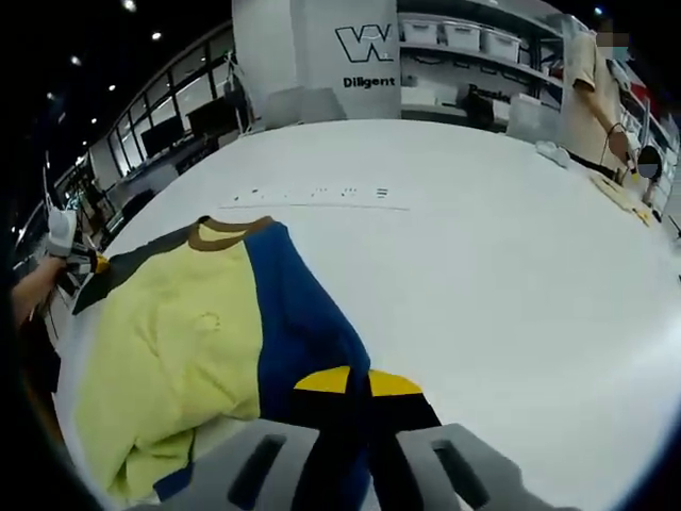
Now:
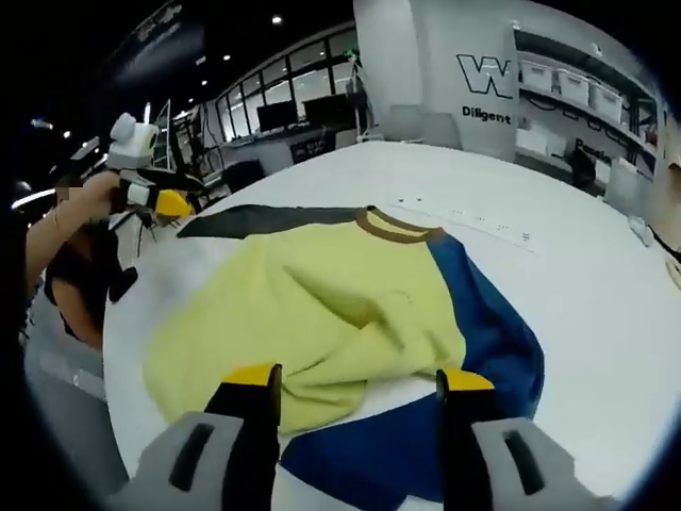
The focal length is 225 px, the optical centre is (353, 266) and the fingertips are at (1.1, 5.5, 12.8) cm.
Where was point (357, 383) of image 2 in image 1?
[185, 433]
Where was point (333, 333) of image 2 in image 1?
[162, 380]
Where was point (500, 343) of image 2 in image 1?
[308, 348]
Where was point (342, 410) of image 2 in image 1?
[181, 461]
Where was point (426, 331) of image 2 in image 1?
[228, 357]
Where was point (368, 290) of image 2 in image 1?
[182, 322]
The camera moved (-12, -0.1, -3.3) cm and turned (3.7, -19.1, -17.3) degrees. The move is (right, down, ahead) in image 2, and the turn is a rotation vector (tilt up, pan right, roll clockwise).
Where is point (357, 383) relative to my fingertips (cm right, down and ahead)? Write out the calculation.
Match in image 1: (185, 433)
Lens distortion: too large to triangulate
Depth by eye ≈ 15.6 cm
Right of the camera ≈ 0.3 cm
Down from the camera ≈ 9.0 cm
Offset = (right, down, depth) - fingertips = (0.3, 9.0, 15.6) - (1.1, 5.5, 12.8) = (-0.8, 3.5, 2.8) cm
Is that point where the fingertips would close? no
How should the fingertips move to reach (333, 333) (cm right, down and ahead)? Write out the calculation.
Match in image 1: (162, 380)
Lens distortion: too large to triangulate
Depth by eye ≈ 19.4 cm
Right of the camera ≈ -1.8 cm
Down from the camera ≈ 6.0 cm
Offset = (right, down, depth) - fingertips = (-1.8, 6.0, 19.4) - (1.1, 5.5, 12.8) = (-2.9, 0.5, 6.6) cm
Is that point where the fingertips would close? no
